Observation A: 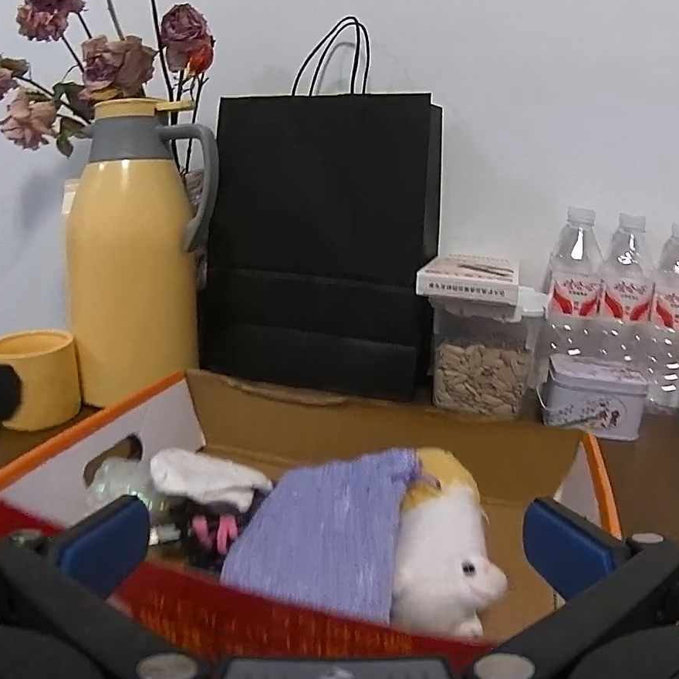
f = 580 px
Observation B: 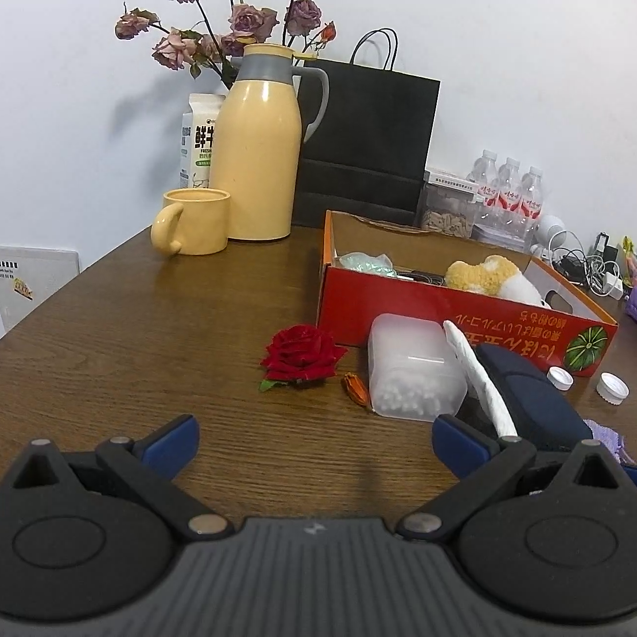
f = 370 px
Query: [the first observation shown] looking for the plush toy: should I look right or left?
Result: right
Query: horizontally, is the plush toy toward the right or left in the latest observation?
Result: right
